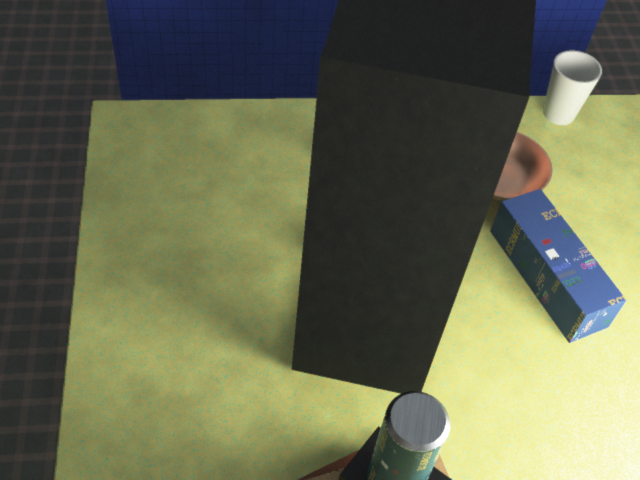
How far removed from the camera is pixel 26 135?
2129 mm

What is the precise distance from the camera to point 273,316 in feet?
3.663

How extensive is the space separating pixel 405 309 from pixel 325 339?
12.7 cm

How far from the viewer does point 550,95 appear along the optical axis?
1.345m

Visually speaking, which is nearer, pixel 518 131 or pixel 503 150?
pixel 503 150

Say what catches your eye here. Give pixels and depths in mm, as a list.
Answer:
- cup (569, 91): 1308 mm

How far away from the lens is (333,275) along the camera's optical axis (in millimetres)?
889

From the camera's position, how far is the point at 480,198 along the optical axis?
75.0cm

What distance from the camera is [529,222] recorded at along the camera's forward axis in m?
1.154

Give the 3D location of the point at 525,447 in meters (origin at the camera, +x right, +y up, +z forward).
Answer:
(0.252, -0.254, 1.030)

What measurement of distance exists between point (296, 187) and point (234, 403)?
362mm

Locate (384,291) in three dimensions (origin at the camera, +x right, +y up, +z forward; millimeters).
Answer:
(69, -55, 893)

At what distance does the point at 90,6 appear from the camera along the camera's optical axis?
8.035ft

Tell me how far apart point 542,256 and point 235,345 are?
42.3cm

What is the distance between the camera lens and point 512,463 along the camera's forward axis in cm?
101.6

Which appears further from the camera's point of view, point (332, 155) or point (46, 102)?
point (46, 102)

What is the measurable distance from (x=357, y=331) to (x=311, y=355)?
9.2cm

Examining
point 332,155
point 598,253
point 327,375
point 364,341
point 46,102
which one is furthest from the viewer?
point 46,102
